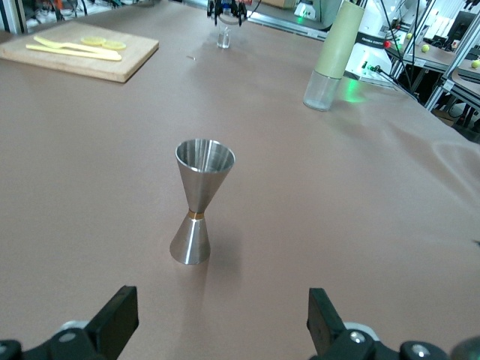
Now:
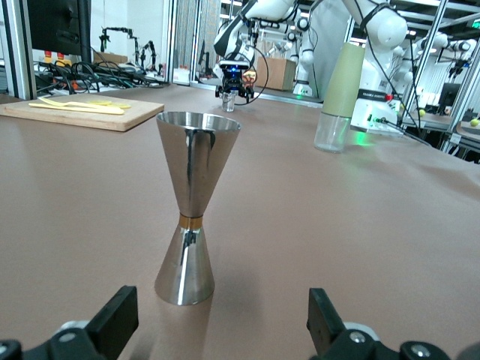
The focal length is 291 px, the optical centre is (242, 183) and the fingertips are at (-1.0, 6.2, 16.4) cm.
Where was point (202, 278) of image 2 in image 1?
[202, 248]
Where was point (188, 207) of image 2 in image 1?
[195, 207]
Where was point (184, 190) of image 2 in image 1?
[193, 199]
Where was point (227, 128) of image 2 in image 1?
[224, 165]
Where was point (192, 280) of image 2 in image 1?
[195, 250]
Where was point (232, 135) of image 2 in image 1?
[228, 170]
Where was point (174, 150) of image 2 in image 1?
[188, 176]
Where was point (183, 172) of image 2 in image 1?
[193, 191]
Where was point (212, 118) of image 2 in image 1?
[215, 147]
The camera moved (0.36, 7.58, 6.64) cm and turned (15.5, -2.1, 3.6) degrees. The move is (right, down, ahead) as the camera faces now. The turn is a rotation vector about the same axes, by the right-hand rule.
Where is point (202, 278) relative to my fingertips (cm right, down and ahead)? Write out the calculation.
Match in image 1: (202, 248)
Lens distortion: small
Without the rotation = (202, 248) rotated by (-15.5, 2.1, -3.6) degrees = (216, 340)
Shift in y = 340 - 278 = 62 px
Pixels from centre = 340 - 183 = 157 px
Depth = (focal length × move down - pixels from centre × move ahead) / shift = (291 × 7.58 - 157 × 6.64) / 62 = (2205.78 - 1042.48) / 62 = 1163.3 / 62 = 18.8 cm
Right of the camera = (x - centre x) × depth / focal length = (202 - 242) × 18.8 / 291 = -2.6 cm
Down from the camera = (y - centre y) × depth / focal length = (278 - 183) × 18.8 / 291 = 6.1 cm
Offset = (right, down, depth) - fingertips = (-2.6, 6.1, 18.8) - (-1.0, 6.2, 16.4) = (-1.6, -0.1, 2.4) cm
Would closing now pinch that exact spot? no
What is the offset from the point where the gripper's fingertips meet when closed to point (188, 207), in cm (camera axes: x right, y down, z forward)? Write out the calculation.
Match in image 1: (195, 207)
Lens distortion: small
Without the rotation = (195, 207) rotated by (-15.5, 2.1, -3.6) degrees = (208, 293)
Shift in y = 293 - 207 = 86 px
Pixels from centre = 293 - 183 = 110 px
Depth = (focal length × move down - pixels from centre × move ahead) / shift = (291 × 7.58 - 110 × 6.64) / 86 = (2205.78 - 730.4) / 86 = 1475.38 / 86 = 17.2 cm
Right of the camera = (x - centre x) × depth / focal length = (188 - 242) × 17.2 / 291 = -3.2 cm
Down from the camera = (y - centre y) × depth / focal length = (207 - 183) × 17.2 / 291 = 1.4 cm
Offset = (right, down, depth) - fingertips = (-3.2, 1.4, 17.2) - (-1.0, 6.2, 16.4) = (-2.2, -4.8, 0.8) cm
Would closing now pinch that exact spot? no
